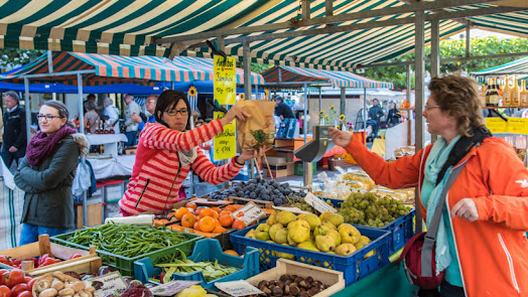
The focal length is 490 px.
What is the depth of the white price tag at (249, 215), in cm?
349.4
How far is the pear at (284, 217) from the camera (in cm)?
303.1
